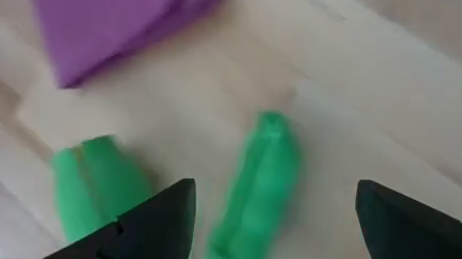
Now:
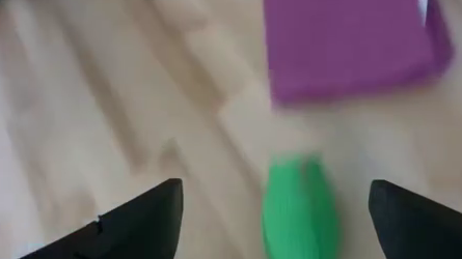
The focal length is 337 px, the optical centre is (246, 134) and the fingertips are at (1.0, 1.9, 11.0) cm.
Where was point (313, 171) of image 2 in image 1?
[93, 147]
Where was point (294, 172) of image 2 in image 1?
[70, 154]
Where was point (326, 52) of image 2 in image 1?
[94, 10]
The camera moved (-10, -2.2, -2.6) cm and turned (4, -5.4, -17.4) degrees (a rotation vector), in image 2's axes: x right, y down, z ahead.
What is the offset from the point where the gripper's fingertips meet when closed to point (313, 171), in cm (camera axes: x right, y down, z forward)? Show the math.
Match in image 1: (93, 147)
Lens distortion: small
With the camera's turn undone = (93, 147) rotated by (-4, 5.4, 17.4) degrees = (129, 129)
Shift in x = 129 − 313 = -184 px
Pixels from centre = 129 − 246 = -117 px
Depth = (focal length × move right − pixels from centre × move ahead) / shift = (337 × (-10) − (-117) × (-2.6)) / (-184) = (-3370 − 304.2) / (-184) = -3674.2 / (-184) = 20.0 cm
Right of the camera = (x − centre x) × depth / focal length = (313 − 246) × 20.0 / 337 = 4.0 cm
Down from the camera = (y − centre y) × depth / focal length = (171 − 134) × 20.0 / 337 = 2.2 cm
From the fingertips = (right, down, depth) − fingertips = (4.0, 2.2, 20.0) − (1.0, 1.9, 11.0) = (3.0, 0.3, 9.0) cm
Would closing now pinch that exact spot? no
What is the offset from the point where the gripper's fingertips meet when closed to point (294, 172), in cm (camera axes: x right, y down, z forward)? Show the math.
Match in image 1: (70, 154)
Lens distortion: small
With the camera's turn undone = (70, 154) rotated by (-4, 5.4, 17.4) degrees = (107, 129)
Shift in x = 107 − 294 = -187 px
Pixels from centre = 107 − 246 = -139 px
Depth = (focal length × move right − pixels from centre × move ahead) / shift = (337 × (-10) − (-139) × (-2.6)) / (-187) = (-3370 − 361.4) / (-187) = -3731.4 / (-187) = 20.0 cm
Right of the camera = (x − centre x) × depth / focal length = (294 − 246) × 20.0 / 337 = 2.8 cm
Down from the camera = (y − centre y) × depth / focal length = (172 − 134) × 20.0 / 337 = 2.3 cm
From the fingertips = (right, down, depth) − fingertips = (2.8, 2.3, 20.0) − (1.0, 1.9, 11.0) = (1.8, 0.4, 9.0) cm
Would closing now pinch that exact spot? no
